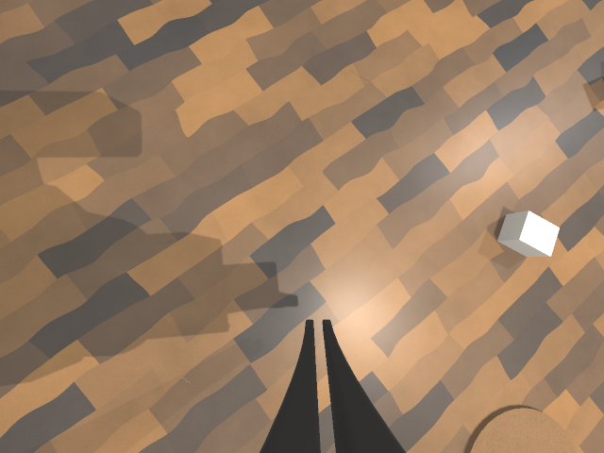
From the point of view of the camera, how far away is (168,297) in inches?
6.70

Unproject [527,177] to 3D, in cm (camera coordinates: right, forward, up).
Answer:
(19.3, 22.2, 4.2)

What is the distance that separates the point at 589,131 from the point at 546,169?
63mm

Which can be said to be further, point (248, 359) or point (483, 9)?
point (483, 9)

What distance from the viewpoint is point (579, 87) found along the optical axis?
242 mm

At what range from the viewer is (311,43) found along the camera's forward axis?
0.677ft

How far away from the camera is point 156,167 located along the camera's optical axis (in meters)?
0.178

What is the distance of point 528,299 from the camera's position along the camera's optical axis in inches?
8.22

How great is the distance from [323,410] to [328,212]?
0.448ft

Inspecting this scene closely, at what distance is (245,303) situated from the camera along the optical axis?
17.7 centimetres

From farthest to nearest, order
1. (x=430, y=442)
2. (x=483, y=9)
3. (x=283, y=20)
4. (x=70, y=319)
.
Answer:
1. (x=483, y=9)
2. (x=283, y=20)
3. (x=430, y=442)
4. (x=70, y=319)

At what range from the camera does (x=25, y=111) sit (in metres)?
0.170

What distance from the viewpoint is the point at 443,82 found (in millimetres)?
220

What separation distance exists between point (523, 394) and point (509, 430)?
0.096 feet

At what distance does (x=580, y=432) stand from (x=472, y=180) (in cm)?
21.4

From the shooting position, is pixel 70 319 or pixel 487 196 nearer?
pixel 70 319

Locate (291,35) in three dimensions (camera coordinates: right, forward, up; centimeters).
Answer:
(-0.9, 20.5, 15.1)

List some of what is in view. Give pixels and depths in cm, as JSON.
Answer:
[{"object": "block", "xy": [528, 234], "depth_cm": 19.4}]
